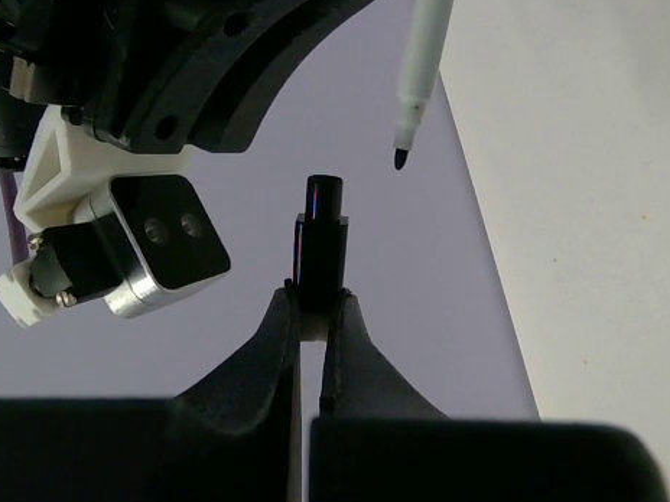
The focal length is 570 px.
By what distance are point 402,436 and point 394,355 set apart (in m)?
0.665

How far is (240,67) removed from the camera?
0.159 m

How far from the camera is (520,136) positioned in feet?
1.881

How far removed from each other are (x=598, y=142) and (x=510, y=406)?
0.358 meters

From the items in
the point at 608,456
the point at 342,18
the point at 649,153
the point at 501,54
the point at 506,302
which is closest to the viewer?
the point at 608,456

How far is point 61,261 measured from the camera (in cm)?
16.7

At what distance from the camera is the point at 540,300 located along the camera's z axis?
604 mm

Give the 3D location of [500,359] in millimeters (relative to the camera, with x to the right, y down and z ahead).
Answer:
(203, 133, 690)

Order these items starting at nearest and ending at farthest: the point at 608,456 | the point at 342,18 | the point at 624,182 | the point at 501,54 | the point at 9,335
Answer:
the point at 608,456
the point at 342,18
the point at 624,182
the point at 501,54
the point at 9,335

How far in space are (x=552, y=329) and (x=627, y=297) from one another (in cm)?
14.7

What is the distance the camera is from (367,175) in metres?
0.737

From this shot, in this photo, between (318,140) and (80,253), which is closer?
(80,253)

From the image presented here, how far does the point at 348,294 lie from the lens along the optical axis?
14.0 centimetres

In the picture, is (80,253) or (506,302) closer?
(80,253)

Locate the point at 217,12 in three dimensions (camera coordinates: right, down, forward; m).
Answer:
(-0.028, -0.056, 0.131)

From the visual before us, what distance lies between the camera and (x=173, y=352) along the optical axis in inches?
26.40

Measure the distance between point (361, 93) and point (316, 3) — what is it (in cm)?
63.8

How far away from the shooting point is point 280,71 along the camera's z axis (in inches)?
6.49

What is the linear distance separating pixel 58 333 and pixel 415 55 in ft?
2.119

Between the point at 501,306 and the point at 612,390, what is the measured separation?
0.216 m

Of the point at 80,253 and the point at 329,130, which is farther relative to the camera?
the point at 329,130

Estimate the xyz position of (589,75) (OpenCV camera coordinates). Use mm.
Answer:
(203, -140, 440)

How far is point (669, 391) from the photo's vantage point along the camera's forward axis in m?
0.422
